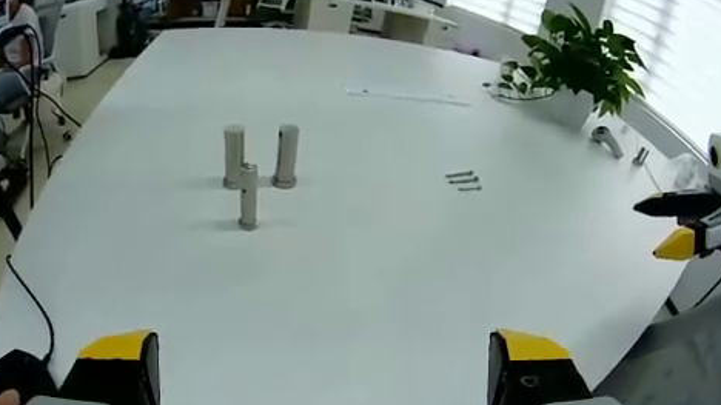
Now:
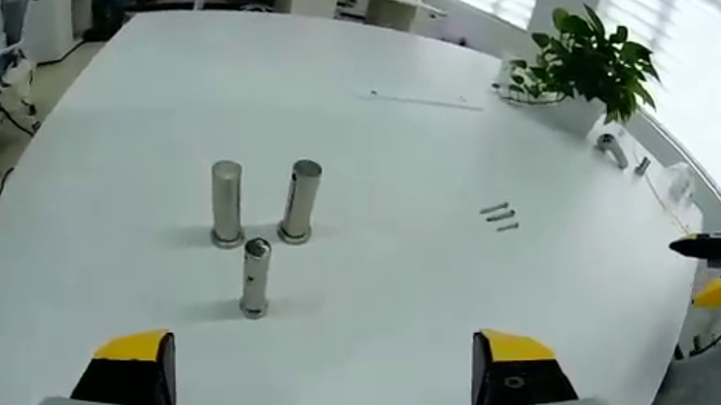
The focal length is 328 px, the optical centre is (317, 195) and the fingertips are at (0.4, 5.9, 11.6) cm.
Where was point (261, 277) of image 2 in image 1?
[251, 191]
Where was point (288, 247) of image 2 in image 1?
[279, 190]
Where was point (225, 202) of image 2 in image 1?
[233, 154]
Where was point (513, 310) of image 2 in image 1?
[476, 265]
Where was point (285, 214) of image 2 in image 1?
[276, 167]
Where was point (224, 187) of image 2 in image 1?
[232, 142]
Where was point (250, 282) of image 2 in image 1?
[244, 196]
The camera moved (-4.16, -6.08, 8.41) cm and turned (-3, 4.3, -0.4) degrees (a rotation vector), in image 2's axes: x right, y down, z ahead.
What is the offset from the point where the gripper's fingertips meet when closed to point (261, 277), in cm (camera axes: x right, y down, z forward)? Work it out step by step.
Same point in image 1: (251, 191)
Lens distortion: small
With the camera's turn undone = (251, 191) rotated by (3, -4.3, 0.4) degrees = (225, 173)
Shift in y = 173 - 277 = -104 px
Pixels from centre = 173 - 195 = -22 px
Depth = (focal length × move down - pixels from centre × move ahead) / shift = (328 × (-6.08) - (-22) × 8.41) / (-104) = (-1994.24 - (-185.02)) / (-104) = -1809.22 / (-104) = 17.4 cm
Right of the camera ≈ -3.1 cm
Down from the camera ≈ 4.5 cm
Offset = (right, down, depth) - fingertips = (-3.1, 4.5, 17.4) - (0.4, 5.9, 11.6) = (-3.5, -1.4, 5.8) cm
Between the fingers? no
